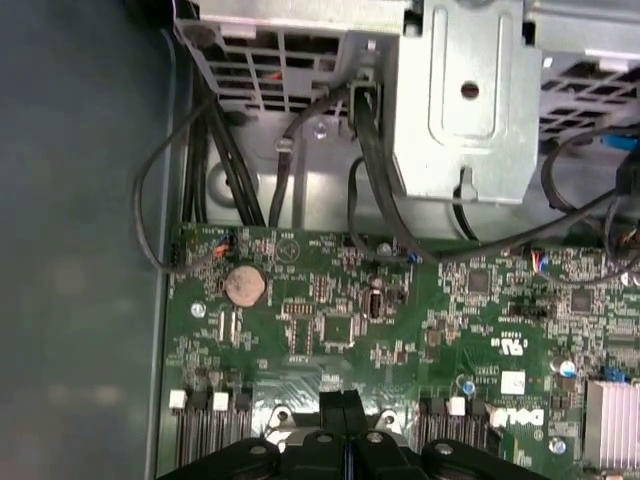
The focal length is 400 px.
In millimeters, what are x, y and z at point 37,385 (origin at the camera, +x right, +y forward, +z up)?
(-72, 101, -36)

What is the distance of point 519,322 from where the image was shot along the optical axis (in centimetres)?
21.2

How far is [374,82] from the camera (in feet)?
0.482

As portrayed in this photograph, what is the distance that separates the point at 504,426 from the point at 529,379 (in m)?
0.036

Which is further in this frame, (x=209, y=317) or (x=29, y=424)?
(x=209, y=317)

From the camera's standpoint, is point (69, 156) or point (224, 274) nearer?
point (69, 156)

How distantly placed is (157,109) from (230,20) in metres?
0.071

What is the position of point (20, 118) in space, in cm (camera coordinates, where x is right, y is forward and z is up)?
(-6.6, 8.7, 2.8)

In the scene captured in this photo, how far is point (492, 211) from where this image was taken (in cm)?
22.5

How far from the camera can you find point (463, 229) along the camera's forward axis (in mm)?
215

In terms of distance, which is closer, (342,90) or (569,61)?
(569,61)

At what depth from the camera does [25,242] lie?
0.091 m

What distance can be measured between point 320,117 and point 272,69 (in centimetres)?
5.7

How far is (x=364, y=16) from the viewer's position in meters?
0.128

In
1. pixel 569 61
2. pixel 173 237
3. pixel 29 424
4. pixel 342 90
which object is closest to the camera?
pixel 29 424

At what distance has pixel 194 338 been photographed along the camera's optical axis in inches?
8.00

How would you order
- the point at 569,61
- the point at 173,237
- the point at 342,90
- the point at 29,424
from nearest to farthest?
the point at 29,424, the point at 569,61, the point at 342,90, the point at 173,237

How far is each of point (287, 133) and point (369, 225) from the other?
2.65 inches

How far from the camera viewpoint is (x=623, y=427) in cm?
20.4

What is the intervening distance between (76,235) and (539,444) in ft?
0.787

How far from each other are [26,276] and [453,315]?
0.186 meters

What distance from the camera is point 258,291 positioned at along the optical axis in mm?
199

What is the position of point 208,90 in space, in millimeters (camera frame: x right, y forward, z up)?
(-52, 188, 73)
